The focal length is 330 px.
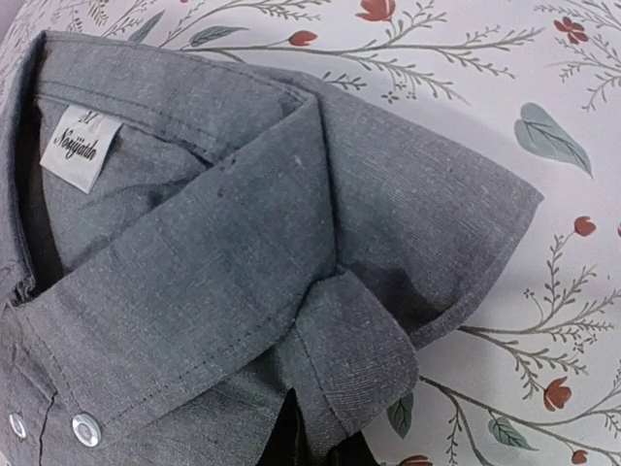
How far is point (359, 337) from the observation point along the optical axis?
0.08 m

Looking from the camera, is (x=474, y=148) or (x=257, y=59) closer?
(x=474, y=148)

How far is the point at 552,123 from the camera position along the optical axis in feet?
0.28

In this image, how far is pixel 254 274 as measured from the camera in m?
0.08

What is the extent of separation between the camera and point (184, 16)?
13.7 centimetres

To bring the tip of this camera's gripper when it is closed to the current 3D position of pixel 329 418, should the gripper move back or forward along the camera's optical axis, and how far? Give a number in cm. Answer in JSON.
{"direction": "back", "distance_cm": 2.4}

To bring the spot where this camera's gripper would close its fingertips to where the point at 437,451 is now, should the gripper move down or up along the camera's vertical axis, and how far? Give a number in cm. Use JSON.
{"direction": "down", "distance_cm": 2.0}

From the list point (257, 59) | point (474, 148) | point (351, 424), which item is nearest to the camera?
point (351, 424)

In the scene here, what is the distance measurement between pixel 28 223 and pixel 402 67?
0.16 meters

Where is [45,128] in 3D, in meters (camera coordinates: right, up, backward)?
(-0.102, 0.039, -0.094)

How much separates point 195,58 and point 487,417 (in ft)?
0.48

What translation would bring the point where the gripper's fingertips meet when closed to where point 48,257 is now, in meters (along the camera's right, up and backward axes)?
(-0.106, 0.042, -0.008)

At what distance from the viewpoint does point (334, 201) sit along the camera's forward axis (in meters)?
0.09

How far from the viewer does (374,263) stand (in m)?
0.09

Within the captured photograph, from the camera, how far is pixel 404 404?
0.302 feet

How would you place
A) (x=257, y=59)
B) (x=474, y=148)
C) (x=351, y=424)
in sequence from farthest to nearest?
(x=257, y=59), (x=474, y=148), (x=351, y=424)

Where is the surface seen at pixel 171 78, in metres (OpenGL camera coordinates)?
(-0.044, 0.048, -0.090)

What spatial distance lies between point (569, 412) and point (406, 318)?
0.07 m

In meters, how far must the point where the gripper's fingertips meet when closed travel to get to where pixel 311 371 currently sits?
0.03

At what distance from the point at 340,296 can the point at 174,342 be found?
44mm

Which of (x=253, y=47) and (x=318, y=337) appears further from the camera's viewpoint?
(x=253, y=47)

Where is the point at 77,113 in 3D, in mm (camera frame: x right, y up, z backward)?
(-84, 42, -93)

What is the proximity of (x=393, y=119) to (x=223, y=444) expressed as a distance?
108 mm

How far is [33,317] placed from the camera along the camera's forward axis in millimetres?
76

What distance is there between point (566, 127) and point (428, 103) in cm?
5.0

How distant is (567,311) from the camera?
8.0 cm
